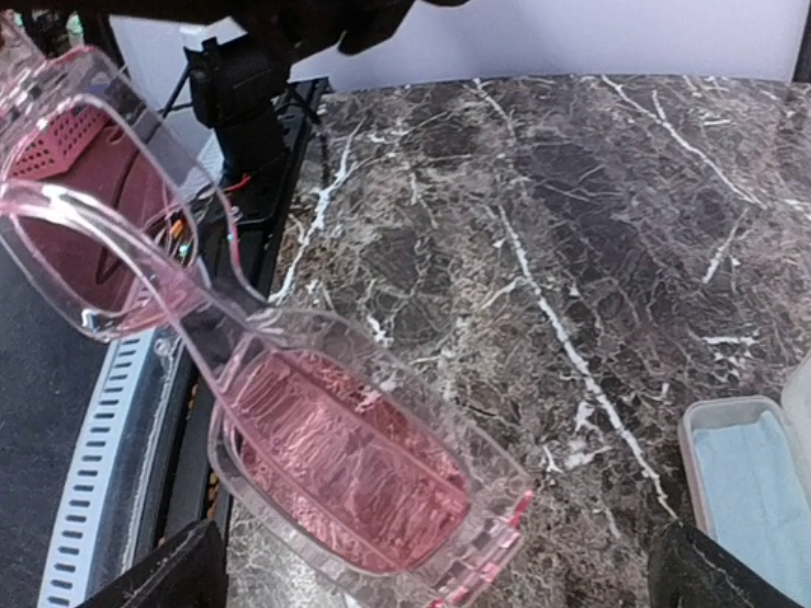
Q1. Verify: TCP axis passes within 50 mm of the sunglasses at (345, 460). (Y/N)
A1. Y

